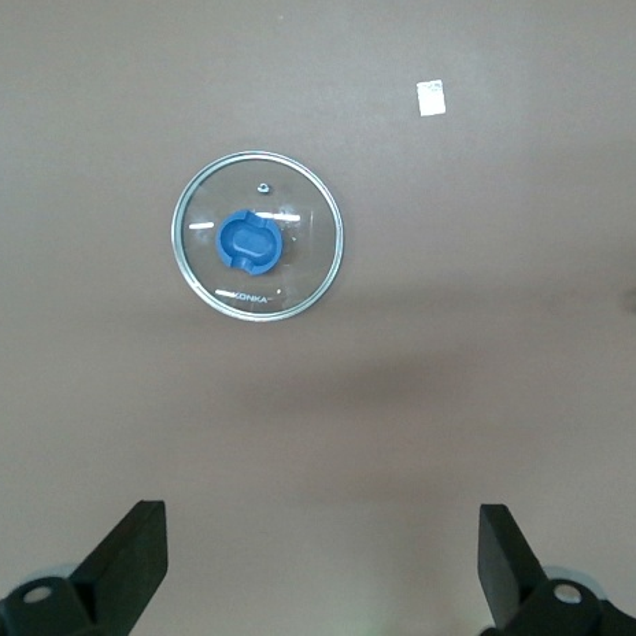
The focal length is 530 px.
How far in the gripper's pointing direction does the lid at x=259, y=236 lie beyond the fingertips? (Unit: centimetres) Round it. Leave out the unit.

34

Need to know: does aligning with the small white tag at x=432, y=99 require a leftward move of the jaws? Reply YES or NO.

NO

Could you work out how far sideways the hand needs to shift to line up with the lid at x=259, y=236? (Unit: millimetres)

left by 83

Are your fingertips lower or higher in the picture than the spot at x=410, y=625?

higher

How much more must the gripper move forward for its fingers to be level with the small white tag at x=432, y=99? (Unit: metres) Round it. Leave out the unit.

0.37

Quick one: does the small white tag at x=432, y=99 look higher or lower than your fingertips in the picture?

higher

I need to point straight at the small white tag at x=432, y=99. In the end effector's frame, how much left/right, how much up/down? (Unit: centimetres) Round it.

right by 8, then up by 24

